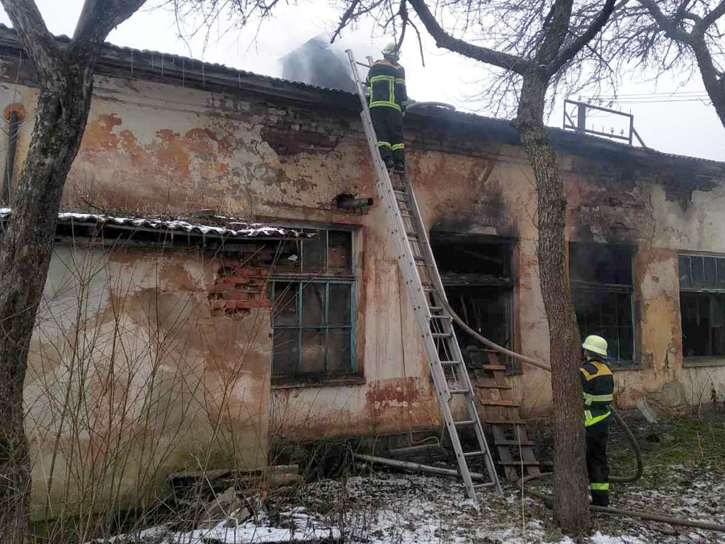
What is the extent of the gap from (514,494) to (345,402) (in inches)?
80.2

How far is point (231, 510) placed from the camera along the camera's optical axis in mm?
4004

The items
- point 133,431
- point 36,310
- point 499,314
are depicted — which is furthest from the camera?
point 499,314

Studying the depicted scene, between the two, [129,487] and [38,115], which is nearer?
[38,115]

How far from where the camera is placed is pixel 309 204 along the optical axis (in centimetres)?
659

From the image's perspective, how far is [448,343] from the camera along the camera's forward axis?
18.9 ft

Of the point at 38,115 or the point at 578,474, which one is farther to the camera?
the point at 578,474

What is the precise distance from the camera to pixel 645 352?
9062 millimetres

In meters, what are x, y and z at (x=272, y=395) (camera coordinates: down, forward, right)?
(1.27, 6.10, -0.92)

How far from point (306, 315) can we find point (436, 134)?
2.82 meters

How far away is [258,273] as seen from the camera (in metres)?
4.92

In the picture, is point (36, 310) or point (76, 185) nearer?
point (36, 310)

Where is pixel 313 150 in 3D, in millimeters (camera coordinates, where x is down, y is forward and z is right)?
(-1369, 6680, -555)

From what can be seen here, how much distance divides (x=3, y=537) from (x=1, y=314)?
1154mm

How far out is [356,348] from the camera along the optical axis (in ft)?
22.2

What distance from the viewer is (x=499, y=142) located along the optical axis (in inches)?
311

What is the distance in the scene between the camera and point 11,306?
3258 mm

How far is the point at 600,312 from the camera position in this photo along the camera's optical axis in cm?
900

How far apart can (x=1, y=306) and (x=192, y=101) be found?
3.46 m

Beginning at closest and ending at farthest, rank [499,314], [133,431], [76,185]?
1. [133,431]
2. [76,185]
3. [499,314]

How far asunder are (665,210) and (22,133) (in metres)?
9.00

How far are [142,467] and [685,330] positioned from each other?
30.3 feet

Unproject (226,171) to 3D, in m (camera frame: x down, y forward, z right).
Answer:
(-1.06, 6.21, -1.42)
